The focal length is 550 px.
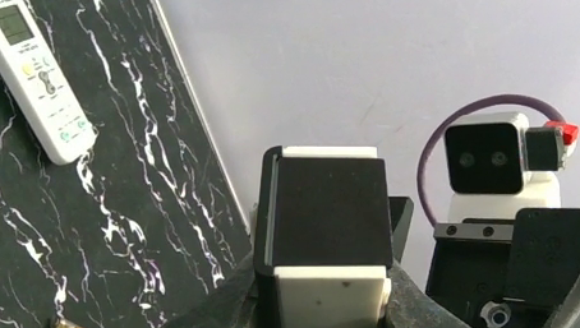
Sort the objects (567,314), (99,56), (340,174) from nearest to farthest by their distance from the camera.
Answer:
(340,174) → (567,314) → (99,56)

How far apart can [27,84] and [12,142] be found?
0.140ft

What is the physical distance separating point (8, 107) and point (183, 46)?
35.7cm

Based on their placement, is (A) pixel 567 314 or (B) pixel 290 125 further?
(B) pixel 290 125

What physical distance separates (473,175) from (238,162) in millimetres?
513

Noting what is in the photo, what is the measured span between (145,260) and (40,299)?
0.132m

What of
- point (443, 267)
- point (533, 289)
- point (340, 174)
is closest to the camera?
point (340, 174)

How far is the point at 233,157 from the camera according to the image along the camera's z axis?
0.779 meters

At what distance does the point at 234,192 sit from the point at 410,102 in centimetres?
26.8

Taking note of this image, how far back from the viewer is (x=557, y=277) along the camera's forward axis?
0.236 m

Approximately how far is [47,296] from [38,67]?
168 mm

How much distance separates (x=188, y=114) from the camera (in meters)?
0.679

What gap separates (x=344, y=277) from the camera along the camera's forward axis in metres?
0.090

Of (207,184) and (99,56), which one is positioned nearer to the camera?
(99,56)

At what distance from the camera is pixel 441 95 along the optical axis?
27.45 inches

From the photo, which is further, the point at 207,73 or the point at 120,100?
the point at 207,73

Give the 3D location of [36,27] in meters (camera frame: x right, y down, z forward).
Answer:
(-0.190, -0.103, 0.436)

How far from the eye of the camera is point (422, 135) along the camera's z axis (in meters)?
0.722

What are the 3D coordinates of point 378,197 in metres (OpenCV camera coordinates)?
(0.016, 0.006, 0.099)

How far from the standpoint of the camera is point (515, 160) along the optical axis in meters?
0.280

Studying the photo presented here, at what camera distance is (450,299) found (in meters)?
0.272

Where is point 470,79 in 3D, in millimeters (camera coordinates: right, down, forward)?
(228, -105, 682)

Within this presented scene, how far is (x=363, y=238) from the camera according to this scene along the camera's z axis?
94 mm
